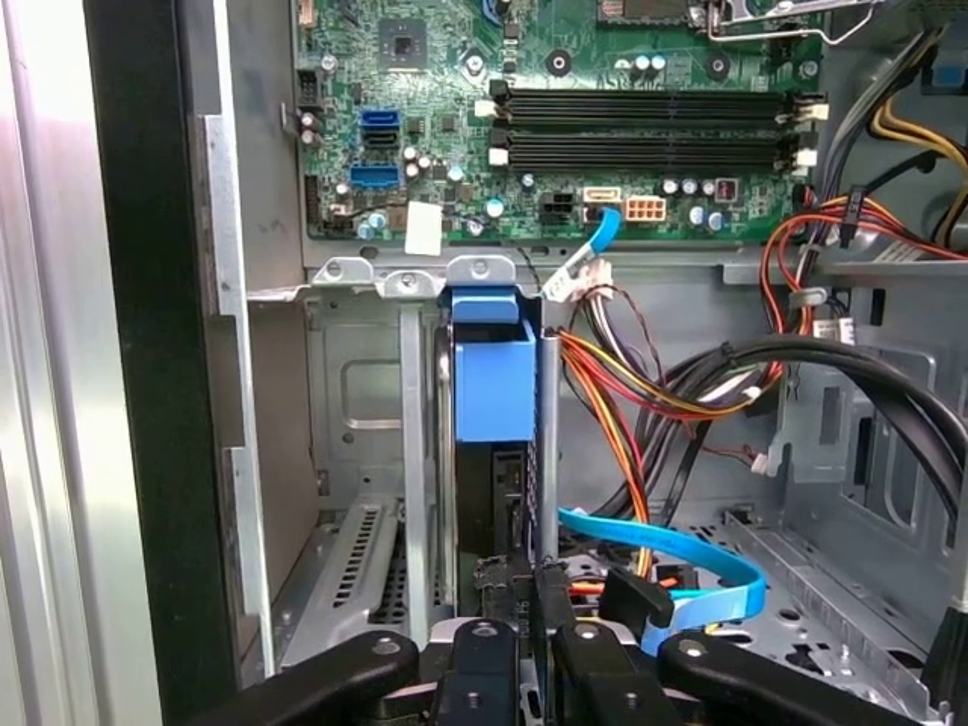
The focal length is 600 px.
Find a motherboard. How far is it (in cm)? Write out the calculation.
Location: (519, 117)
Opposite edges: (295, 122), (812, 122)
Apparent size = 812 − 295 = 517 px
Real size ≈ 23.9 cm
Distance from the camera = focal length × real size ÷ apparent size = 600 × 23.9 ÷ 517 = 27.7 cm
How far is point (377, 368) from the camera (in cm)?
31.3
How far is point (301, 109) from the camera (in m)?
0.27
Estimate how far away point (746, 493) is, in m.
0.33
